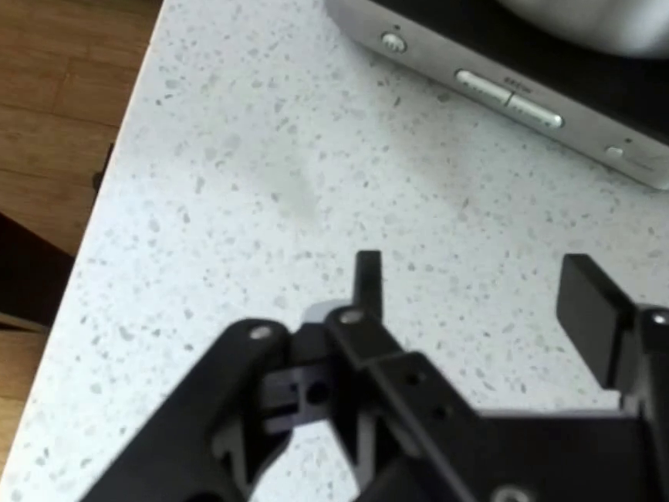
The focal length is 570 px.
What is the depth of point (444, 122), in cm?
21.7
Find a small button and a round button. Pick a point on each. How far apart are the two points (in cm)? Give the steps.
Small button: pixel (484, 87), depth: about 19.9 cm
Round button: pixel (392, 41), depth: about 20.1 cm
Offset in the image plane: about 3.7 cm
Depth offset = 20.1 - 19.9 = 0.2 cm
Total distance = sqrt(offset in the image plane^2 + depth offset^2) = sqrt(3.7^2 + 0.2^2) = 3.7 cm
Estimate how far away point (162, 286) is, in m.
0.189
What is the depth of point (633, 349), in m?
0.128
